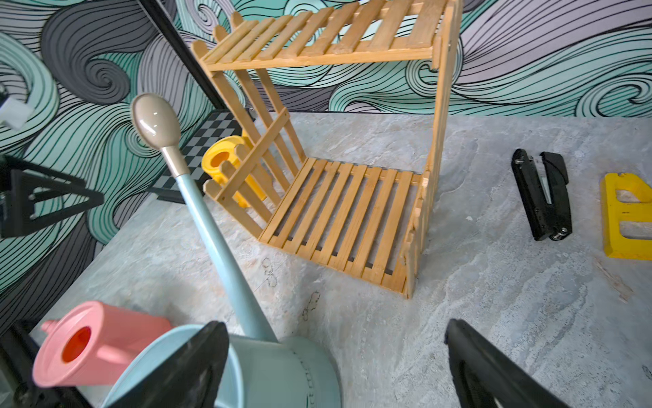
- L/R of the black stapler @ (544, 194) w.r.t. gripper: right
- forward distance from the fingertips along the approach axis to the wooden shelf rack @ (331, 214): 321 mm
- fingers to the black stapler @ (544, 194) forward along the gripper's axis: 250 mm
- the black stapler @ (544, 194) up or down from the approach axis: down
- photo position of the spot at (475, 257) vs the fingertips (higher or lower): higher
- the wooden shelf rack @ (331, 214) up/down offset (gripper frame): down 130 mm
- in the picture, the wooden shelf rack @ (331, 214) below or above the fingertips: above
